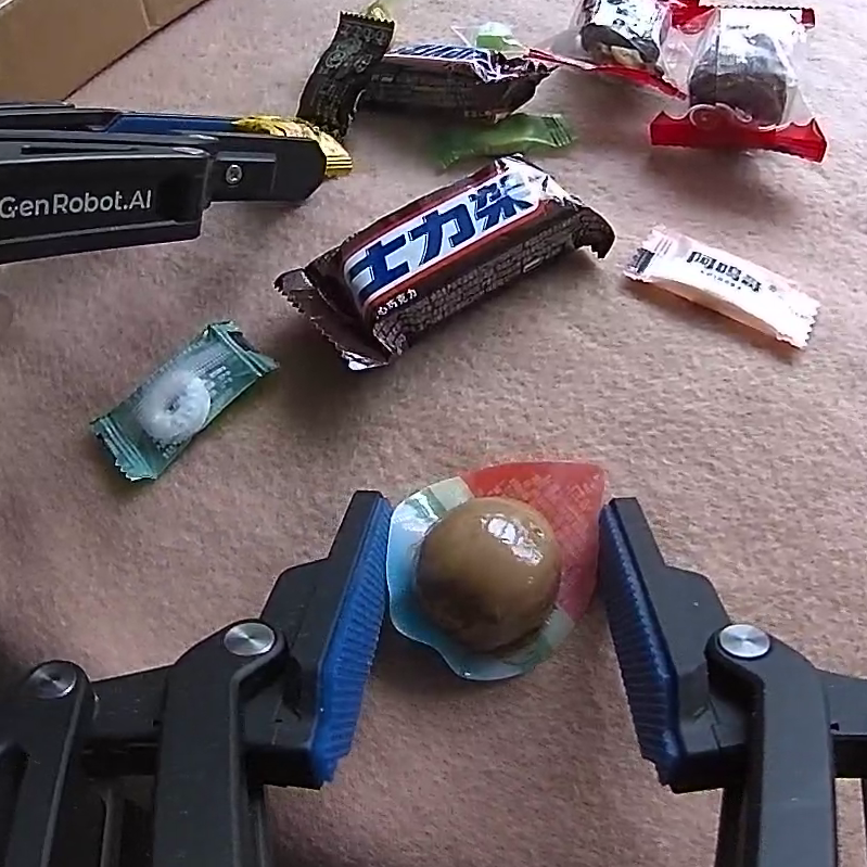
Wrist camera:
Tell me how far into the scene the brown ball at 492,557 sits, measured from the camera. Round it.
About 11 centimetres.

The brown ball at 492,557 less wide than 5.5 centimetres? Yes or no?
Yes.

